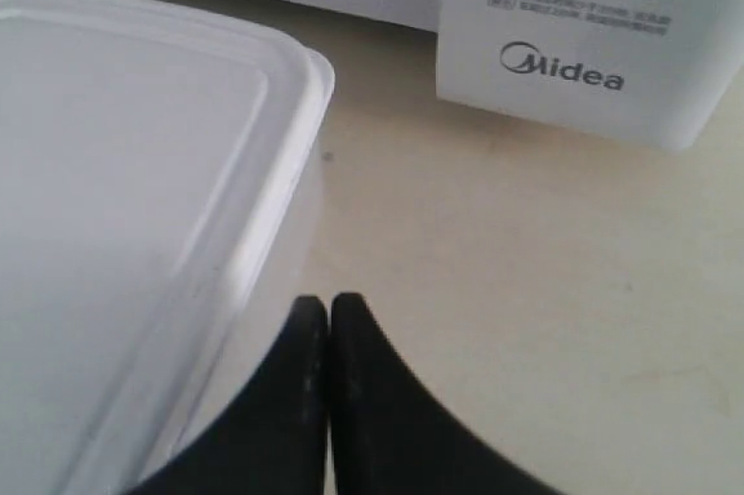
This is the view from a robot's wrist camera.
The alignment correction needed for the Midea label seen at (562, 68) in the gripper frame is 7.3 cm right and 3.2 cm up.
Projected onto the approach axis, the distance from the fingertips to the Midea label seen at (562, 68) comes to 9.2 cm.
